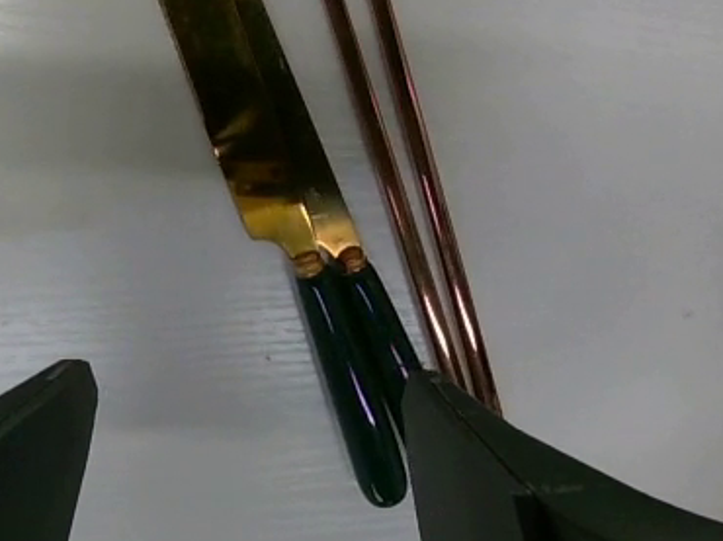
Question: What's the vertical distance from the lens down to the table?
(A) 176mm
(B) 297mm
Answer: (A) 176mm

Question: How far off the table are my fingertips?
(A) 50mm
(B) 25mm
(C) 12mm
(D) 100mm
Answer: (A) 50mm

